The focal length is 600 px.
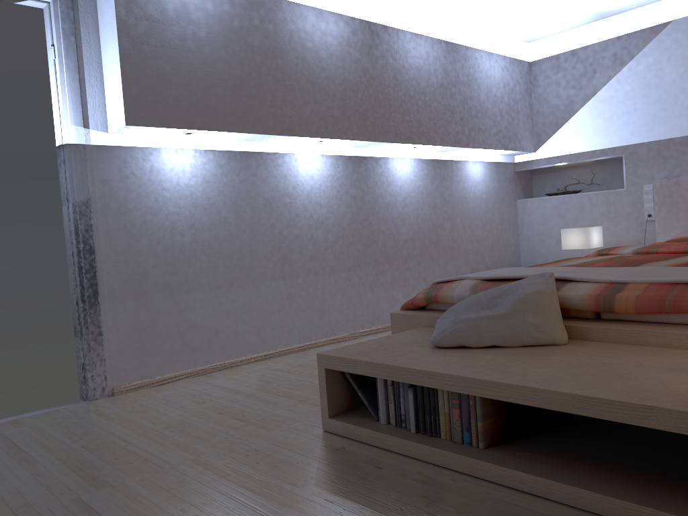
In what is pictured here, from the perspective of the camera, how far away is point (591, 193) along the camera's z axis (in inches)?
204

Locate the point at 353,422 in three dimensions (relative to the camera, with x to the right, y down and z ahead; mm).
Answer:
(34, 611, 2208)

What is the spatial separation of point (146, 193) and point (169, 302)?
2.02 feet

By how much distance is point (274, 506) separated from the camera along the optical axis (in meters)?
1.69

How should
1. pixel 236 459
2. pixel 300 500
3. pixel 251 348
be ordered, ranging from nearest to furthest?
pixel 300 500 → pixel 236 459 → pixel 251 348

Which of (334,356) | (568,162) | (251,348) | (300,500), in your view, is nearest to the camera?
(300,500)

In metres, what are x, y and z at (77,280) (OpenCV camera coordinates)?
(-1.35, 0.11, 3.02)

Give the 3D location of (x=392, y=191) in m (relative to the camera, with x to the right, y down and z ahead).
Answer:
(0.37, -0.51, 4.56)

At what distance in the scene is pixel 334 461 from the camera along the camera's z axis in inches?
78.7

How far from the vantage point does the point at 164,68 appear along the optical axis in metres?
3.11

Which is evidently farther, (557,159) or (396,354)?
(557,159)

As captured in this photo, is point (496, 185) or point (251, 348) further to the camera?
point (496, 185)

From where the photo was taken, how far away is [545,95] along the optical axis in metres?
5.43

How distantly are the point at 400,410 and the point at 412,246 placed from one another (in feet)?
8.84

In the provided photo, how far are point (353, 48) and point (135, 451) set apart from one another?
2909mm

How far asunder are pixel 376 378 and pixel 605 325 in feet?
2.78

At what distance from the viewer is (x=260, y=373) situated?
3371mm

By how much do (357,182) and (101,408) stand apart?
2311 mm

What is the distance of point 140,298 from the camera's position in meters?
3.22

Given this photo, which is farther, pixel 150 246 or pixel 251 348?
pixel 251 348

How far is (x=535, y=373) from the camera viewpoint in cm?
175

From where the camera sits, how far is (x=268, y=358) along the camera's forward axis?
3748mm

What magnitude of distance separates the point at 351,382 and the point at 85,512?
991 mm
